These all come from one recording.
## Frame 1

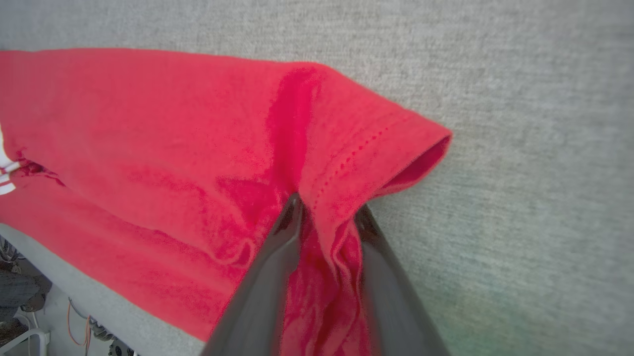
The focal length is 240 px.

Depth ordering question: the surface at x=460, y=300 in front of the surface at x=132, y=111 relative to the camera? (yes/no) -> Yes
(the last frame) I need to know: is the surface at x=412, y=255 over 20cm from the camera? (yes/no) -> No
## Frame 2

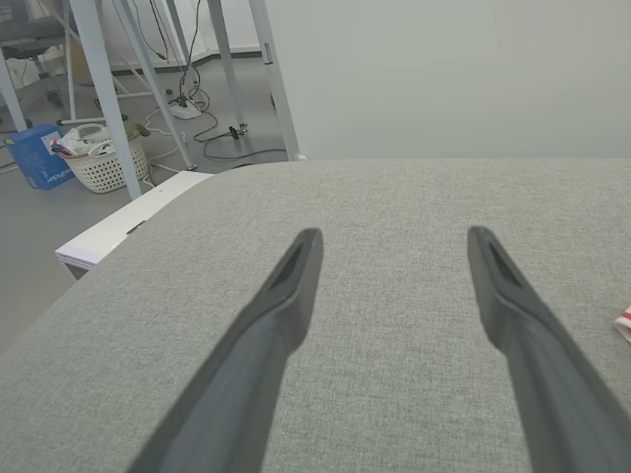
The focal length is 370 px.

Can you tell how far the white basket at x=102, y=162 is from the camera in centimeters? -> 135.7cm
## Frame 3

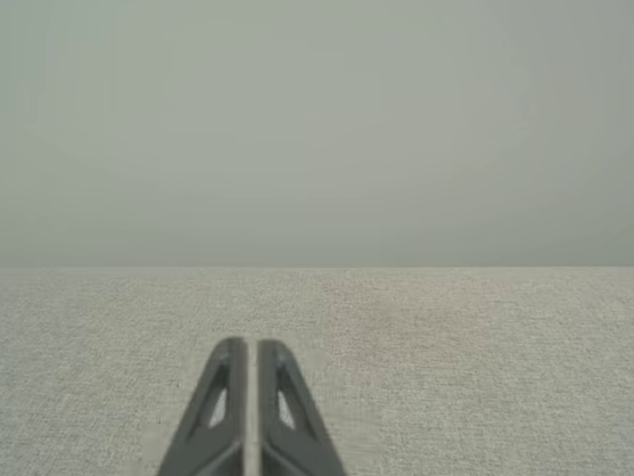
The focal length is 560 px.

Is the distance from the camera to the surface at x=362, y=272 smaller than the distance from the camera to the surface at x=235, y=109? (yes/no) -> Yes
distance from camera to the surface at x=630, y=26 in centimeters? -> 55.8cm
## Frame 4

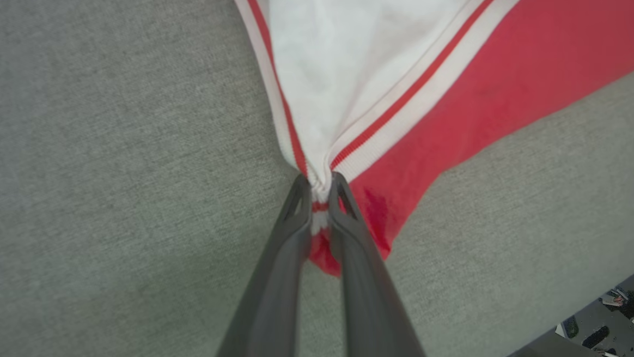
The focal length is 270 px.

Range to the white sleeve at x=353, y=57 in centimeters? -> 10.4cm
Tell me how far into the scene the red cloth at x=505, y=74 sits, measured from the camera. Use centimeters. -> 12.4cm
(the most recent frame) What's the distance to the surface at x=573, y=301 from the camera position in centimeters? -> 15.8cm
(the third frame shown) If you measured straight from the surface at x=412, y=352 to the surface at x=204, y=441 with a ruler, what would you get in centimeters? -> 27.7cm
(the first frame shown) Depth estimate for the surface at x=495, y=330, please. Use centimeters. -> 7.7cm
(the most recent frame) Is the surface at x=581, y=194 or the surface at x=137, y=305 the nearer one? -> The surface at x=137, y=305
